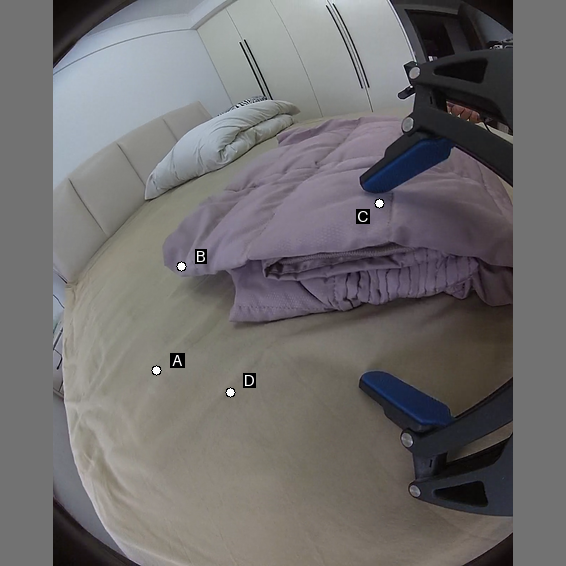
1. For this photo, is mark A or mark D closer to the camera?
Mark D
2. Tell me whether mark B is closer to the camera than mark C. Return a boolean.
False
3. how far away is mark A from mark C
22.3 centimeters
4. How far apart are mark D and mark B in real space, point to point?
12.6 centimeters
